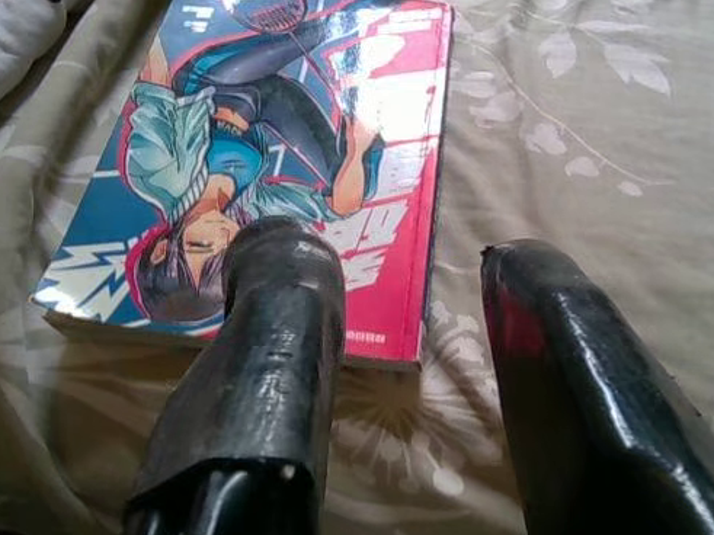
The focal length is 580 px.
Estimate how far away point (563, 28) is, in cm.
33.9
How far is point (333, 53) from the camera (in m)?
0.310
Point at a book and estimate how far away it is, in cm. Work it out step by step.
Position in the image: (284, 99)
Opposite edges: (113, 135), (436, 196)
Apparent size = √((436 - 113)² + (196 - 135)²) = 329 px
Real size ≈ 15.1 cm
Distance from the camera = focal length × real size / apparent size = 580 × 15.1 / 329 = 26.6 cm
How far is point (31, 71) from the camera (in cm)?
29.9
